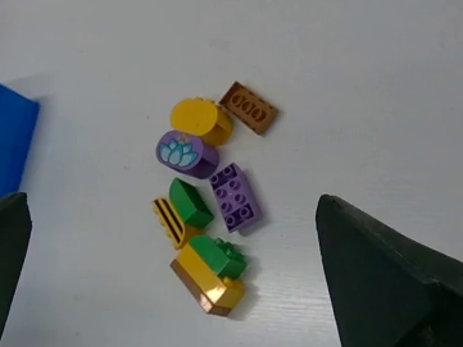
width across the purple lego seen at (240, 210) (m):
0.035
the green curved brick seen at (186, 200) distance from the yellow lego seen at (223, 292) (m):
0.098
